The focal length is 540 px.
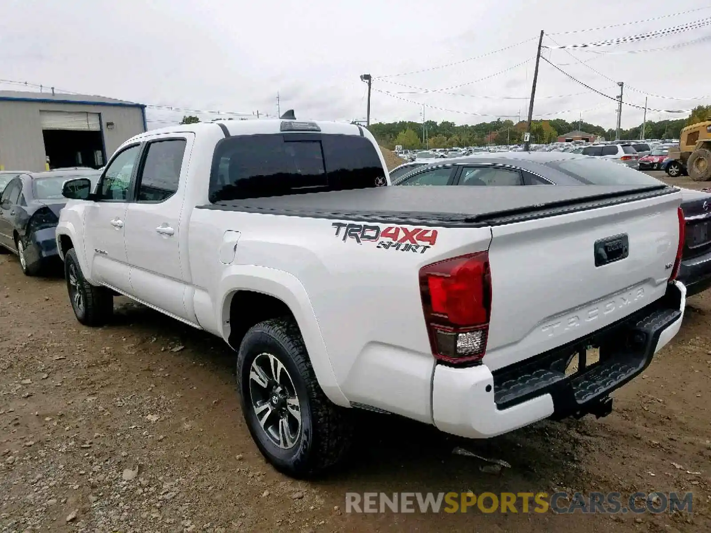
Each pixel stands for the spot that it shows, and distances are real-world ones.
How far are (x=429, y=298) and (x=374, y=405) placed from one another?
24.3 inches

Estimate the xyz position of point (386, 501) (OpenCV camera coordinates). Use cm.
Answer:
(16, 121, 279)

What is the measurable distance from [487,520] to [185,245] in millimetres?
2415

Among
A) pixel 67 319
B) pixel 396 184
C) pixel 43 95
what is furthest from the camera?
pixel 43 95

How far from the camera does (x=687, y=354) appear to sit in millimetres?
4645

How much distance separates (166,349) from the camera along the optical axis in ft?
16.7

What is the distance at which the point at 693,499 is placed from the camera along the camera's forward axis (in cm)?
275

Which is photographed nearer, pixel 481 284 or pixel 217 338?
pixel 481 284

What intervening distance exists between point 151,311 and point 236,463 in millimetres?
3581

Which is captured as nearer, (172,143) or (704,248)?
(172,143)

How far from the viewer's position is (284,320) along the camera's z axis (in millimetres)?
2914

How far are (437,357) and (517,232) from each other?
0.58m

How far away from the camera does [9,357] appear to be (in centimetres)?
501

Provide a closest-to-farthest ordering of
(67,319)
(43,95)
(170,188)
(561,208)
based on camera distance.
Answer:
(561,208) → (170,188) → (67,319) → (43,95)

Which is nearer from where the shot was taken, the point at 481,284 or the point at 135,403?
the point at 481,284

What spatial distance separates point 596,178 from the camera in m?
5.84

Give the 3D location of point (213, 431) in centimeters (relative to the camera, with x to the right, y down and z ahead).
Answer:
(-94, 109, 356)

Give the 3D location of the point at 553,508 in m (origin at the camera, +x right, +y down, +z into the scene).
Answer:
(0.99, 1.21, 2.71)

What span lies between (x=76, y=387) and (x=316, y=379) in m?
2.66

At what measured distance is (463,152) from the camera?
137ft

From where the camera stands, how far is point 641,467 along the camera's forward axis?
304cm

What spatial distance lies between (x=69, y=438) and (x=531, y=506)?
2.87 m

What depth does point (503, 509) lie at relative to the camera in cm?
271
